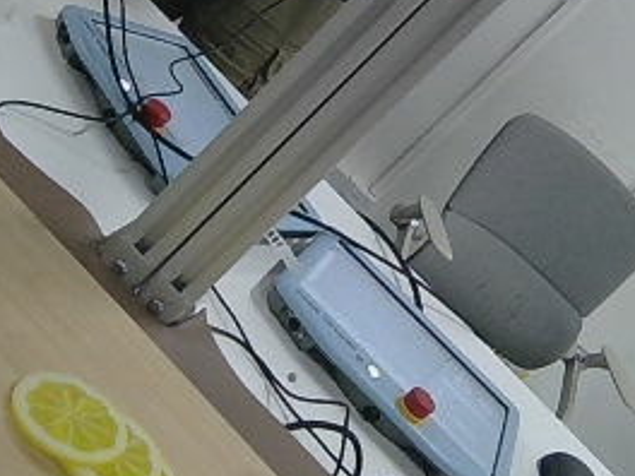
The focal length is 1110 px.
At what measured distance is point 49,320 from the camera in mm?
586

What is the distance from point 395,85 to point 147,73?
577 mm

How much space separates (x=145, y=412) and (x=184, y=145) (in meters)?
0.522

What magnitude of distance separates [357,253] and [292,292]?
17.9 centimetres

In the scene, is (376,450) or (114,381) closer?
(114,381)

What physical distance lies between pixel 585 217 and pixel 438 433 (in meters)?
1.236

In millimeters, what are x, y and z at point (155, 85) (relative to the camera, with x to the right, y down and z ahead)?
(-166, -157, 1137)

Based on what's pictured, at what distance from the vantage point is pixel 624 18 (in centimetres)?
240.4

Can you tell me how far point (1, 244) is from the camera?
0.600 meters

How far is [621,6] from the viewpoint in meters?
2.397

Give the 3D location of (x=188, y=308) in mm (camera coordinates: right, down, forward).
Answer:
(-78, 43, 679)

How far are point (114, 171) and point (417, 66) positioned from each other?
46.3 centimetres

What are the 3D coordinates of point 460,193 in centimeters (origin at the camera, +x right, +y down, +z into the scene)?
(27.8, -8.7, 215.4)

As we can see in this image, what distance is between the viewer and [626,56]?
2428 mm

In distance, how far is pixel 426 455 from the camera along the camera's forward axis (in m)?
1.020

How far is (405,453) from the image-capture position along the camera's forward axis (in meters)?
1.035

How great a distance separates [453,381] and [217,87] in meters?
0.414

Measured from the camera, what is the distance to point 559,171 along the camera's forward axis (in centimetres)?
213.8

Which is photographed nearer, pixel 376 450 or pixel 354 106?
pixel 354 106

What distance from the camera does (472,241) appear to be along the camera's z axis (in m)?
2.153
